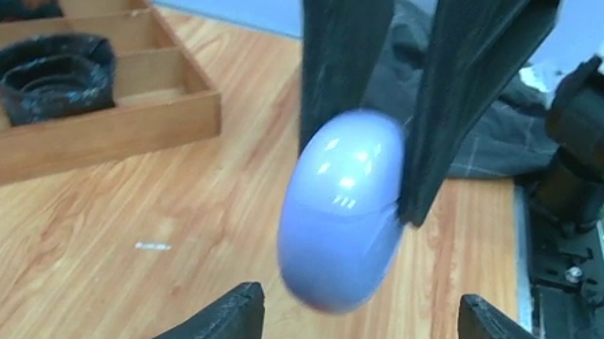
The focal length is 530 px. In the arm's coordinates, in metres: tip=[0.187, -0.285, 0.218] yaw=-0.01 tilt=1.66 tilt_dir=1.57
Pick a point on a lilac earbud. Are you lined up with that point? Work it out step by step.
Lilac earbud: at (341, 228)
Where the gripper would land if lowered vertically: (356, 298)
Offset right in the image: about -0.009 m
Offset up in the image: about -0.016 m (as if seen from straight overhead; perspective puts the point's pixel above the landing spot)
Image right, in the arm's axes = (cos(yaw), sin(yaw)) = (cos(-0.01), sin(-0.01)) = (1.000, -0.010)
Image up, in the arm's axes = (-sin(yaw), cos(yaw)) = (0.010, 1.000)
Move = offset right * image right + offset up * image up = -0.009 * (1.000, -0.010) + (-0.016) * (0.010, 1.000) = (-0.009, -0.016) m
Goal = tip + move = (0.187, -0.285) + (-0.009, -0.016) = (0.178, -0.301) m
Length of the move = sqrt((-0.009)^2 + (-0.016)^2) = 0.018 m
Lined up (within 0.02 m)? 0.018 < 0.02, so yes
